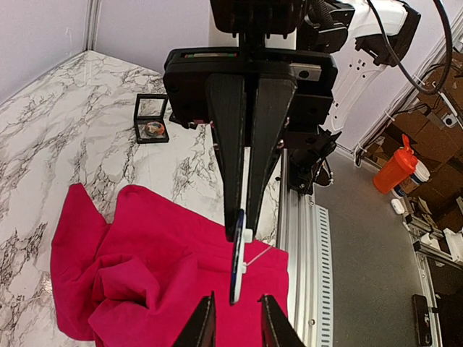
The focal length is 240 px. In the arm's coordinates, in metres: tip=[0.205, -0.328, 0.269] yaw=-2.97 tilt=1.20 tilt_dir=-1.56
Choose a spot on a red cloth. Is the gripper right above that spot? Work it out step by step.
Red cloth: at (131, 277)
Going straight down, the gripper lands at: (166, 338)
Error right in the image ≈ -0.053 m
Error up in the image ≈ 0.046 m
Image right, in the arm's axes = (cos(yaw), sin(yaw)) = (cos(-2.97), sin(-2.97)) = (-0.985, -0.171)
Image up, in the arm's axes = (-sin(yaw), cos(yaw)) = (0.171, -0.985)
Move = error right × image right + error up × image up = -0.053 × (-0.985, -0.171) + 0.046 × (0.171, -0.985) = (0.060, -0.036) m
Goal = tip + move = (0.205, -0.328) + (0.060, -0.036) = (0.265, -0.364) m
Length of the move = √(0.060² + (-0.036)²) = 0.070 m
Lined up (within 0.02 m)? 0.070 ≥ 0.02, so no
